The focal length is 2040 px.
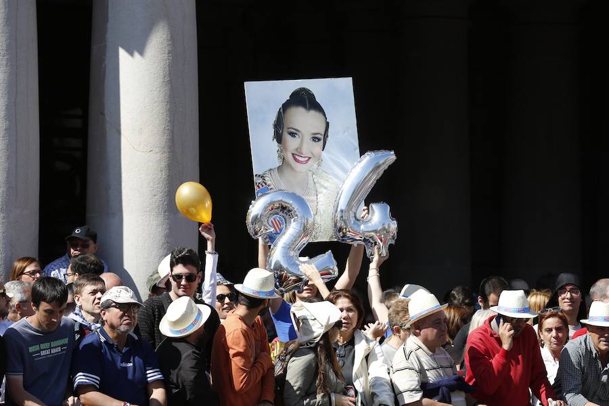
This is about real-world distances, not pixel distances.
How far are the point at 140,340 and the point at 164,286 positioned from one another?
3.97 meters

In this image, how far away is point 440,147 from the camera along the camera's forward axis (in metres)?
41.5

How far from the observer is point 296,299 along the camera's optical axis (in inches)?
803

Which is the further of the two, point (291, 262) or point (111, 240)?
point (111, 240)

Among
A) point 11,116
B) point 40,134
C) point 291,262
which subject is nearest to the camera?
point 291,262

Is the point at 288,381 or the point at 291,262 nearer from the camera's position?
the point at 288,381

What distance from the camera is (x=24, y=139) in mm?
23516

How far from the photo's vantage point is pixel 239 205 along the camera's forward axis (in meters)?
48.2

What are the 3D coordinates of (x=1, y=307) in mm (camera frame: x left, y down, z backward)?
(2524, 871, -17031)

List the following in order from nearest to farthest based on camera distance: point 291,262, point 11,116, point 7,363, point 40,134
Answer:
point 7,363
point 291,262
point 11,116
point 40,134

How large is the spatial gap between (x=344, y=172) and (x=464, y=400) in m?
8.34

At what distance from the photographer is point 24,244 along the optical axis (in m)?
23.5

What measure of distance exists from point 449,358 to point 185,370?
8.13ft

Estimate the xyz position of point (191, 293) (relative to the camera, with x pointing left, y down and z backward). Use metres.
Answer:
(0.96, 0.76, -17.27)

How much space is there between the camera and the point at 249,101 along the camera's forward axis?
2470cm

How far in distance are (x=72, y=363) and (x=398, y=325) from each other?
3327mm

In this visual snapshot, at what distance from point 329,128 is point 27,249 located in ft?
13.5

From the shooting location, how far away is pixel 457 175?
4194cm

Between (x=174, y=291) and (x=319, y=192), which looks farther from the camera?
(x=319, y=192)

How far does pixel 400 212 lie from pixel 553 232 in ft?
11.4

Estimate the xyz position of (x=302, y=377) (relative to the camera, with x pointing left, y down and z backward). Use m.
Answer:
(0.01, 1.35, -15.77)

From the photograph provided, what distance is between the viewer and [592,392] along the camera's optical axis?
18.4 metres

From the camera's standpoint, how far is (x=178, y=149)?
972 inches
